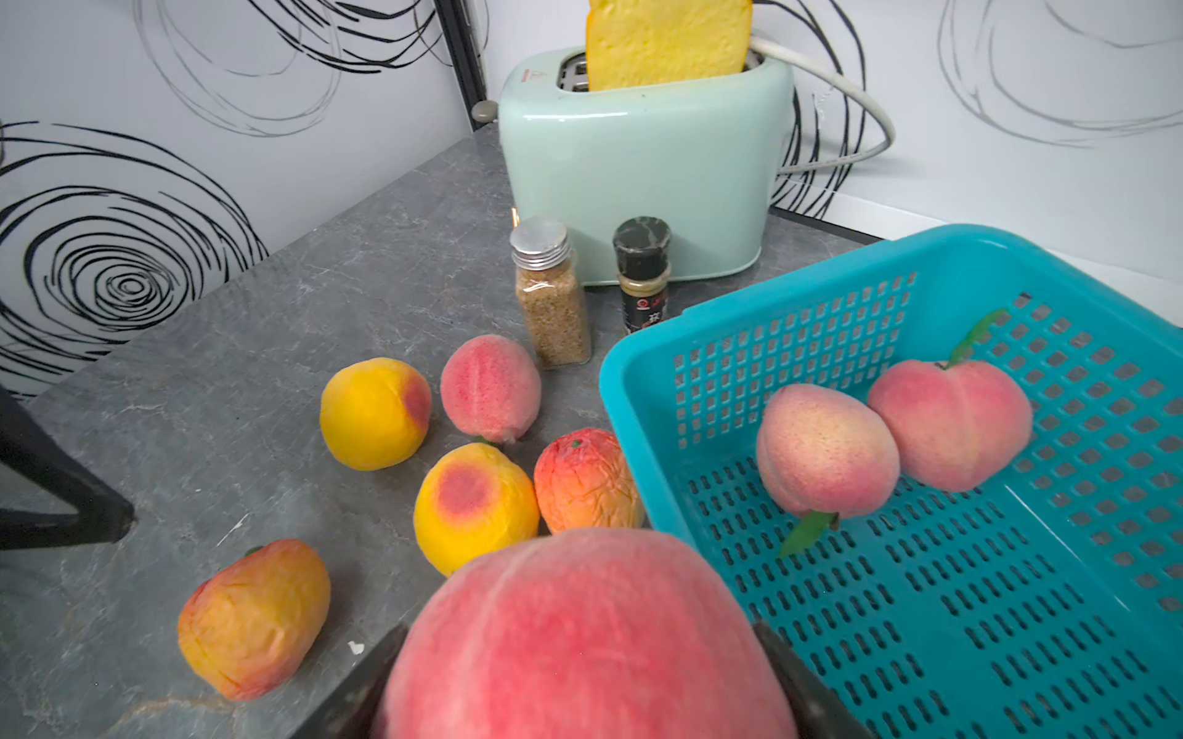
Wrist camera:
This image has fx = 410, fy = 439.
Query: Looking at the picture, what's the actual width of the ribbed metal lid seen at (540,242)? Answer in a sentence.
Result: I'd say 39 mm.
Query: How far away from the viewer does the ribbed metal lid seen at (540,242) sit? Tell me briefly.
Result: Approximately 287 mm.
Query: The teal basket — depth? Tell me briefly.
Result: About 226 mm from the camera.
